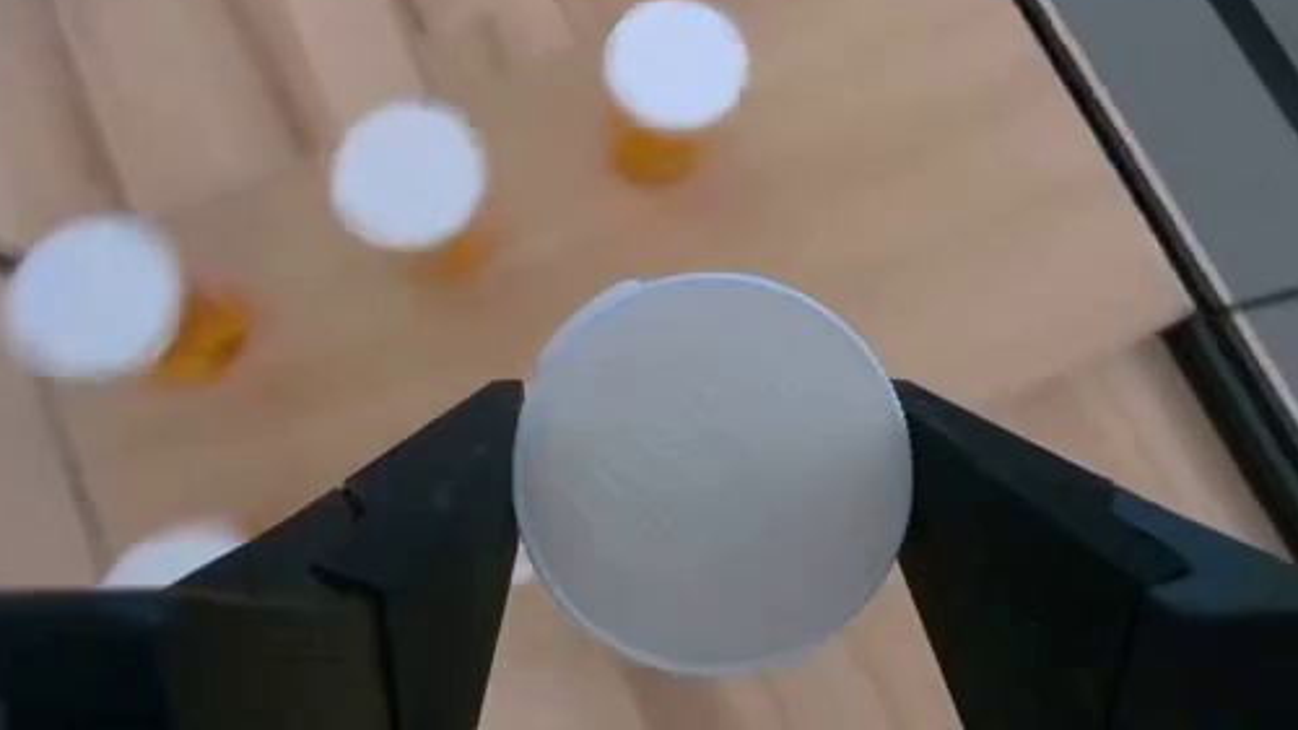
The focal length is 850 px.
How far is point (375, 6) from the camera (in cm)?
38.4
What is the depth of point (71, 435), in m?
0.292
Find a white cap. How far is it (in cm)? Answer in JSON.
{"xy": [97, 297], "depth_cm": 23.7}
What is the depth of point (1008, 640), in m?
0.076
